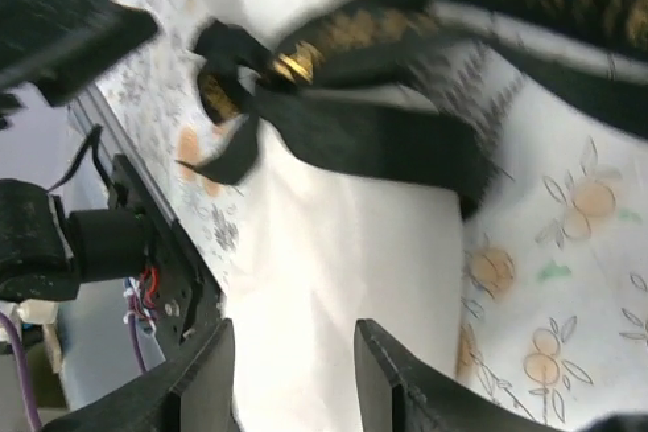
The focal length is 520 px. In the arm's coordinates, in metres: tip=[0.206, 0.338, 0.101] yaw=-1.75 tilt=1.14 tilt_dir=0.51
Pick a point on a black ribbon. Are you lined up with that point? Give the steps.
Black ribbon: at (630, 9)
Spot straight below the gripper: (423, 310)
Offset right in the image ≈ 0.053 m
Offset up in the image ≈ 0.091 m
Image right, in the arm's axes = (cos(yaw), sin(yaw)) = (cos(-1.75), sin(-1.75)) = (-0.178, -0.984)
Image up, in the arm's axes = (-sin(yaw), cos(yaw)) = (0.984, -0.178)
Move = offset right * image right + offset up * image up = 0.053 * (-0.178, -0.984) + 0.091 * (0.984, -0.178) = (0.080, -0.068) m
New position = tip + move = (0.206, 0.338) + (0.080, -0.068) = (0.286, 0.270) m
Distance to move = sqrt(0.080^2 + (-0.068)^2) = 0.105 m
Lined up (within 0.02 m)? 0.105 >= 0.02, so no
